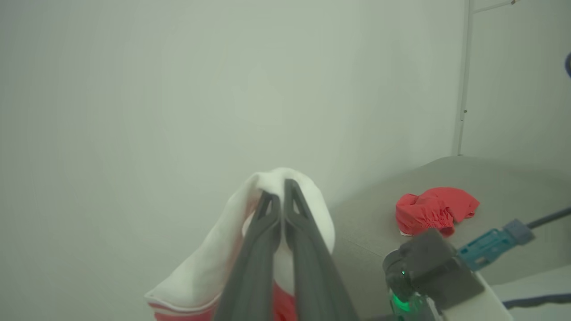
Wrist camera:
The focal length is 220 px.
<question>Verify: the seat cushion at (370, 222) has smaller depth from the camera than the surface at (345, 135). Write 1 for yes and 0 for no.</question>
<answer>1</answer>
